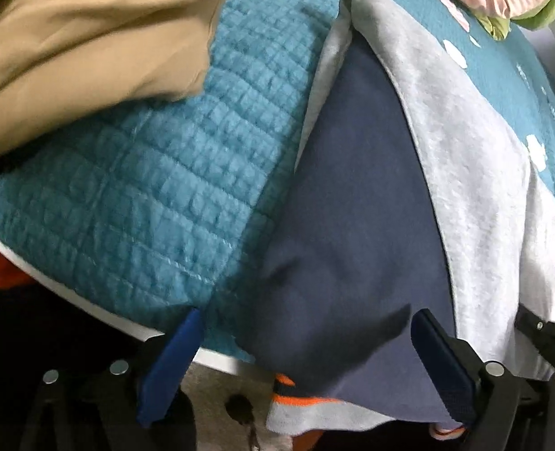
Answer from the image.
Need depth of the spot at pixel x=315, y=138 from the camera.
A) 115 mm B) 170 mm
A
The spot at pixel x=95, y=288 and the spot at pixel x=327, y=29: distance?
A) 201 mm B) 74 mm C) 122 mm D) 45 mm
A
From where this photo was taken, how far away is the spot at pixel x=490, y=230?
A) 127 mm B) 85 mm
A
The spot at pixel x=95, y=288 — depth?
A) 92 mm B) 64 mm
A
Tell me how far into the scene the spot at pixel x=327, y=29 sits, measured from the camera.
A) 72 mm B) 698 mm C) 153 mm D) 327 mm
C
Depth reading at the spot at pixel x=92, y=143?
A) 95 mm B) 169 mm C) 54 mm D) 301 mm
A
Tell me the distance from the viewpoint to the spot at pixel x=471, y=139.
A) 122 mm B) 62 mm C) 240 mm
A
